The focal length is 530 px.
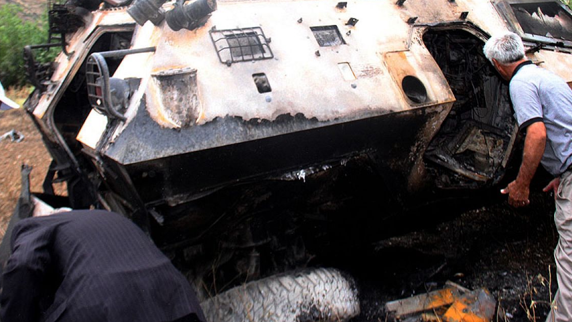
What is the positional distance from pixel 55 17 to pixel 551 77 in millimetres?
4099

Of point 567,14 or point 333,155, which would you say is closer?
point 333,155

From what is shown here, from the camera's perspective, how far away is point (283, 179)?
125 inches

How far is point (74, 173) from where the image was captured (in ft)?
15.6

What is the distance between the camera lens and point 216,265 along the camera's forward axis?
11.9 ft

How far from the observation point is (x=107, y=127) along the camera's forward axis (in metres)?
3.00

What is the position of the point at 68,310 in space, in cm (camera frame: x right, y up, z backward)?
(-82, -56, -201)

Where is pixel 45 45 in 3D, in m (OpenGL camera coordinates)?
(-2.18, 1.05, -4.75)

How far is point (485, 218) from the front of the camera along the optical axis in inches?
196

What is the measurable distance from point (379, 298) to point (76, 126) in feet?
10.5

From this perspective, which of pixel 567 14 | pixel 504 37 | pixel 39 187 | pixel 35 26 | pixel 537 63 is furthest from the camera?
pixel 35 26

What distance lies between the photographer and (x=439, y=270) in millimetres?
4175

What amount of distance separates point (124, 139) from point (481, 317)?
2509mm

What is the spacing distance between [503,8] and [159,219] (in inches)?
129

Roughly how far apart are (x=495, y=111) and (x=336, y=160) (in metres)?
1.79

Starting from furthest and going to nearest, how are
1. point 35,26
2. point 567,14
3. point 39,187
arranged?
point 35,26, point 39,187, point 567,14

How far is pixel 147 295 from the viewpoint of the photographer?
2097 mm

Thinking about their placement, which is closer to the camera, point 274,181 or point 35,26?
point 274,181

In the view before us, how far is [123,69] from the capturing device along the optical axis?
328cm

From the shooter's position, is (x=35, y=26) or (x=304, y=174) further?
(x=35, y=26)

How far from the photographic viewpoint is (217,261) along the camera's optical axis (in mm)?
3642

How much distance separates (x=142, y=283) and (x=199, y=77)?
1396 millimetres

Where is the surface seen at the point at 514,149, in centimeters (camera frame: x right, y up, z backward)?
(158, 8, -364)
